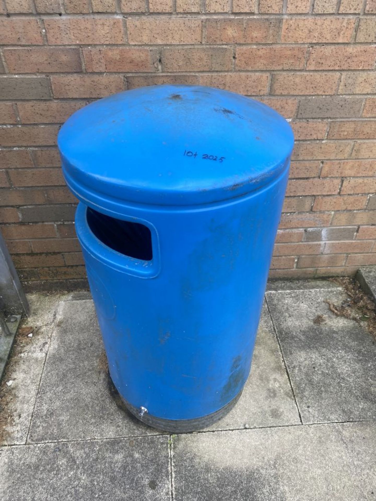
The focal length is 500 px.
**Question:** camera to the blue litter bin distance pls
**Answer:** about 3.6ft

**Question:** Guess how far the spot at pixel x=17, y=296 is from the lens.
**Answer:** about 6.2ft

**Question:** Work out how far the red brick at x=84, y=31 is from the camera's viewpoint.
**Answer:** about 4.9ft

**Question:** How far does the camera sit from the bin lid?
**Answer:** about 3.5ft

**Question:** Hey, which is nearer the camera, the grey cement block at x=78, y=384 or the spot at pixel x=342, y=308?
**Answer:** the grey cement block at x=78, y=384

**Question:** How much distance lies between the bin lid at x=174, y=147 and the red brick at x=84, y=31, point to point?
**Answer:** about 2.2ft

